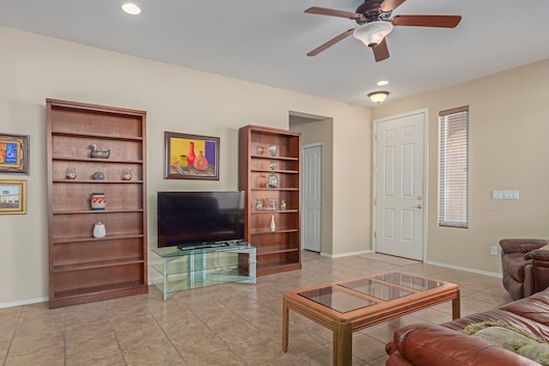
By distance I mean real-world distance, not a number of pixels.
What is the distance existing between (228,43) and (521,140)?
159 inches

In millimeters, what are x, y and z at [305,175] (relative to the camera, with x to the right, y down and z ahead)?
(647, -146, 6701)

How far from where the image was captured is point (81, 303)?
3.20 meters

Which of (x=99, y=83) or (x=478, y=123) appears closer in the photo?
(x=99, y=83)

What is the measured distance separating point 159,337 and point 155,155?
7.47ft

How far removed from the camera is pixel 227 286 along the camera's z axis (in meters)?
3.94

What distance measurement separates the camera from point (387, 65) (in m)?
4.26

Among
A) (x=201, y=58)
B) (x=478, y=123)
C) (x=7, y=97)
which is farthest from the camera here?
(x=478, y=123)

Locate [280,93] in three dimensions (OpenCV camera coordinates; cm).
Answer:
(9, -145, 519)

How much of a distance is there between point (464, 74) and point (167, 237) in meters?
4.62

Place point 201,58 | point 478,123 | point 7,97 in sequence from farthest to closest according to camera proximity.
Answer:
1. point 478,123
2. point 201,58
3. point 7,97

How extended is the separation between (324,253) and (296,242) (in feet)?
4.08

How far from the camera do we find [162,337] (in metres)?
2.51

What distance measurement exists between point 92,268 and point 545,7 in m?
5.10

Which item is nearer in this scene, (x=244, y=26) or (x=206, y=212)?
(x=244, y=26)

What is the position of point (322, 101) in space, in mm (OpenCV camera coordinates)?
(841, -1455, 5713)

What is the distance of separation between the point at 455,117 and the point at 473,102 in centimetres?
34

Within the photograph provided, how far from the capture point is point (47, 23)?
3101 mm

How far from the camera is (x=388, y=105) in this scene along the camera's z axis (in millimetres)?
6049

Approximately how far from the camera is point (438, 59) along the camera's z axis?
409 cm

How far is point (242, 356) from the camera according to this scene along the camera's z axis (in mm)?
2242

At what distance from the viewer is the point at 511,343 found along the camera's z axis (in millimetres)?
1226

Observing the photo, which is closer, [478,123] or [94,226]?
[94,226]
